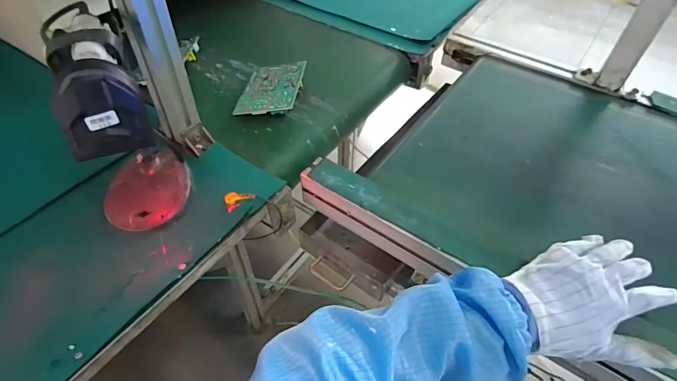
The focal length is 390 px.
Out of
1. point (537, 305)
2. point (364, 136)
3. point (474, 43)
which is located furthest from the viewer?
point (364, 136)

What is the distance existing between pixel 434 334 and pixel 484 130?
1.160ft

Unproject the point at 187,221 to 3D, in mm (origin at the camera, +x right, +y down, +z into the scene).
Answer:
(-214, 45, 560)

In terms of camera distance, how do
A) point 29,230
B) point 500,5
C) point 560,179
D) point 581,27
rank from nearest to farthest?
point 29,230 < point 560,179 < point 581,27 < point 500,5

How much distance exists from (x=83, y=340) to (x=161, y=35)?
1.143ft

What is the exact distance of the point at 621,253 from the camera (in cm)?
41.3

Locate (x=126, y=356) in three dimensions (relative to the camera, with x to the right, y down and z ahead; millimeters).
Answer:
(-657, 516, 1221)

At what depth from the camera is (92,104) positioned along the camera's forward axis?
34.8 centimetres

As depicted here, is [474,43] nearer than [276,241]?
Yes

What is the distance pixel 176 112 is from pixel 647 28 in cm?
67.3

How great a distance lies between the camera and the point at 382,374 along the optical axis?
0.997 ft

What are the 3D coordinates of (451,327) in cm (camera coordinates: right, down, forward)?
(9.3, 11.3, 32.4)

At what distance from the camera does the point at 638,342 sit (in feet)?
1.166

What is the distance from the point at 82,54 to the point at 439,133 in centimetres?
44.3

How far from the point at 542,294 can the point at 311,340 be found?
0.226 meters

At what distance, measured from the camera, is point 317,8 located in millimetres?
883

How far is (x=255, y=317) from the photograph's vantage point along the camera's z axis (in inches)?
42.21

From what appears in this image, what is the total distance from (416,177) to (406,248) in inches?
3.85

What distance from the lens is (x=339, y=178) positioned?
0.509m

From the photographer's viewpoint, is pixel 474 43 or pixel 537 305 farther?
pixel 474 43

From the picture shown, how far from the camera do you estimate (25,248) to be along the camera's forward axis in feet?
1.529

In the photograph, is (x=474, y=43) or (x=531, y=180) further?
(x=474, y=43)

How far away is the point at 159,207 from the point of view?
0.492 m
